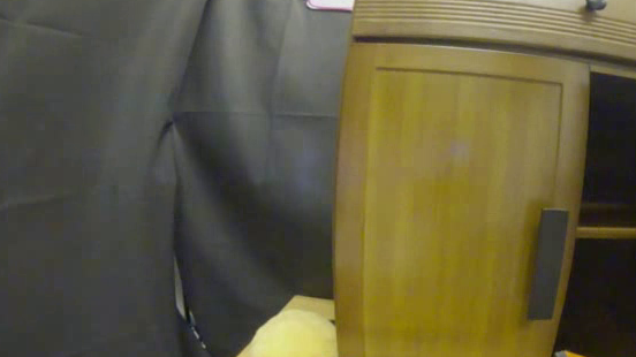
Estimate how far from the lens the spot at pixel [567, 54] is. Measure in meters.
0.310 m
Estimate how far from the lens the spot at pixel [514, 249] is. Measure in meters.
0.343 m
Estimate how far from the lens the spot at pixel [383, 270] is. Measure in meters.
0.392 m
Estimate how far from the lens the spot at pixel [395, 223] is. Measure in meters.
0.381 m
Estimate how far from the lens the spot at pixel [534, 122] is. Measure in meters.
0.325 m
